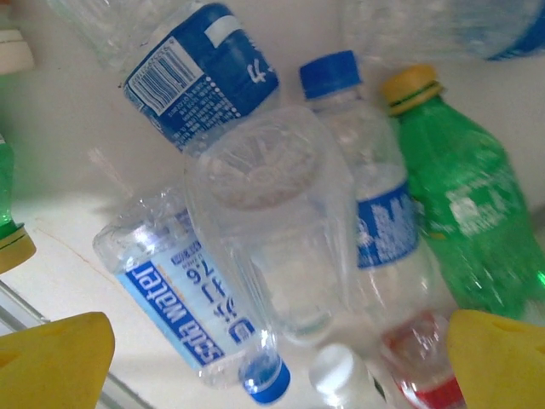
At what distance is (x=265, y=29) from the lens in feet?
0.624

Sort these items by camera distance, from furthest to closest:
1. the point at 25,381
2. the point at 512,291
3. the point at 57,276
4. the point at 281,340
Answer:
1. the point at 281,340
2. the point at 57,276
3. the point at 512,291
4. the point at 25,381

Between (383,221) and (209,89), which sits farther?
(383,221)

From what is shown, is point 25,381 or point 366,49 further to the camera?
point 366,49

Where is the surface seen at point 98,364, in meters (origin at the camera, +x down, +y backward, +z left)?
(0.042, -0.088, 0.046)

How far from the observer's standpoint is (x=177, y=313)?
0.590 feet

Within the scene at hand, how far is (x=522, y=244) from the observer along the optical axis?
0.192 meters

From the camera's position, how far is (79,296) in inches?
9.18

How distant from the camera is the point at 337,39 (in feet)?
0.645

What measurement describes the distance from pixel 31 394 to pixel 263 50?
185mm

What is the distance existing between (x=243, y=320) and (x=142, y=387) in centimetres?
14.1

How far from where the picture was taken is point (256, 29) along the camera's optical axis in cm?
18.9

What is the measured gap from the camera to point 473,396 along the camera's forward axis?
82 mm

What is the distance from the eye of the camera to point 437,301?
266 mm

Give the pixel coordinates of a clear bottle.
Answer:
(272, 230)

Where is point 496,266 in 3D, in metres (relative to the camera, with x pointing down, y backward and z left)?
(0.037, -0.195, -0.132)

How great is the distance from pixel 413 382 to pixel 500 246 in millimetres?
111

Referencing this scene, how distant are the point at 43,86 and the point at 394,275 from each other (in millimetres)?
227
